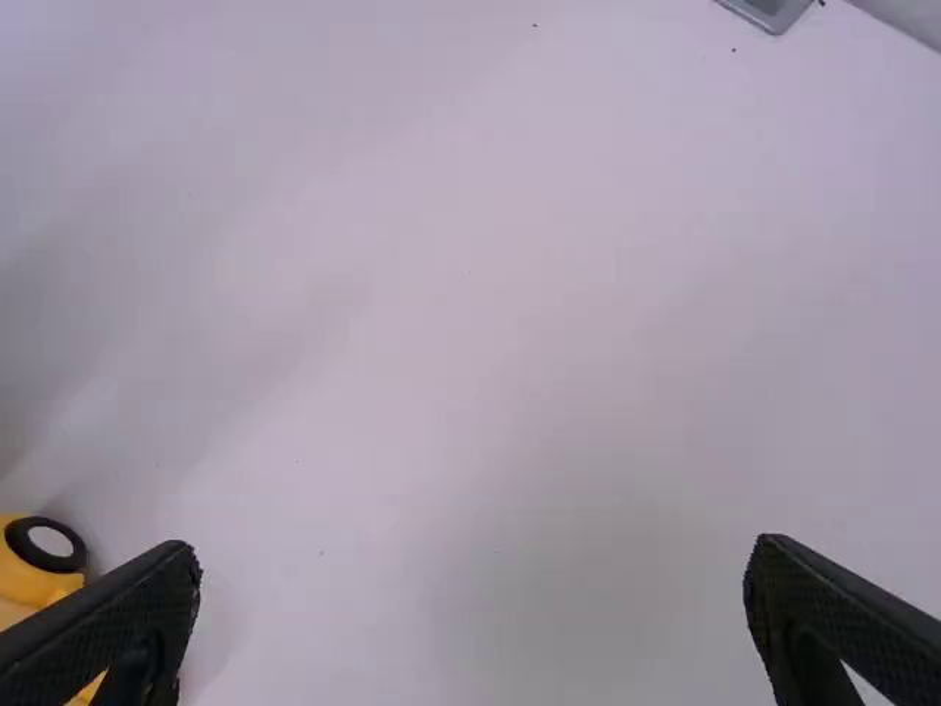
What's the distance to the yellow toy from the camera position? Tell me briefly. About 0.203 meters.
